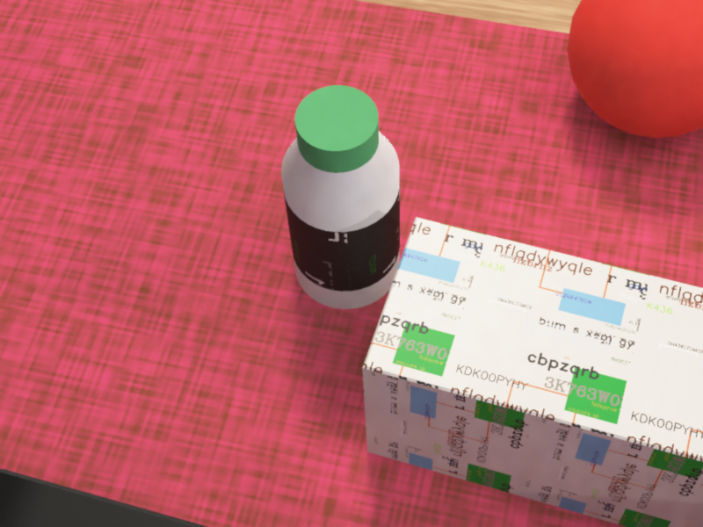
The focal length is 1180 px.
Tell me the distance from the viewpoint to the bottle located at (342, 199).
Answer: About 43.1 cm.
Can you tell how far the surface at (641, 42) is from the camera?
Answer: It's about 48.0 cm away.
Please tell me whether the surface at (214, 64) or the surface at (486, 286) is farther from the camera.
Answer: The surface at (214, 64) is further.
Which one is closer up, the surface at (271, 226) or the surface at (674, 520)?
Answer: The surface at (674, 520) is closest.
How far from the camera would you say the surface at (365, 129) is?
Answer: 41.8 cm from the camera.
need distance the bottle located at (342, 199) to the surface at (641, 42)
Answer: About 14.7 cm apart.
